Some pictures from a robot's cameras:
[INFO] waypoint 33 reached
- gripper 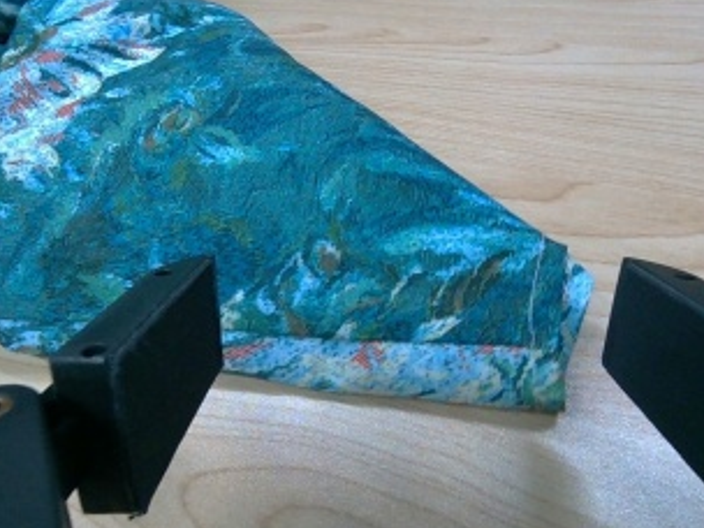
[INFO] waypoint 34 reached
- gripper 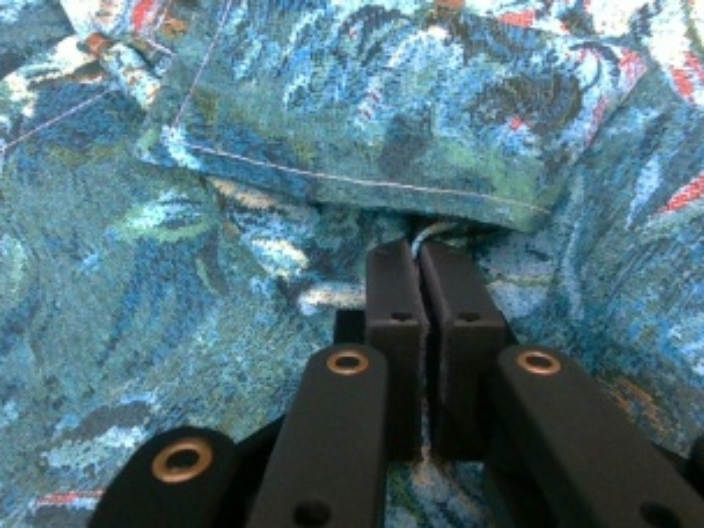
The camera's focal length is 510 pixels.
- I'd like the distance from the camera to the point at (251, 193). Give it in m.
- ~0.124 m
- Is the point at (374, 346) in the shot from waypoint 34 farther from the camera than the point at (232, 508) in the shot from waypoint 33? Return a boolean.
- False
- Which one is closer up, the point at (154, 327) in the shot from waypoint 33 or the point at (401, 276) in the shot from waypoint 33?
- The point at (154, 327) in the shot from waypoint 33
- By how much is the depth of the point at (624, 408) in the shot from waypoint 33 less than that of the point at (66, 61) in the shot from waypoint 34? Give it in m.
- 0.034 m
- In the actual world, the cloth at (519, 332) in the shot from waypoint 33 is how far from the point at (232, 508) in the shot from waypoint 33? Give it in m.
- ~0.076 m
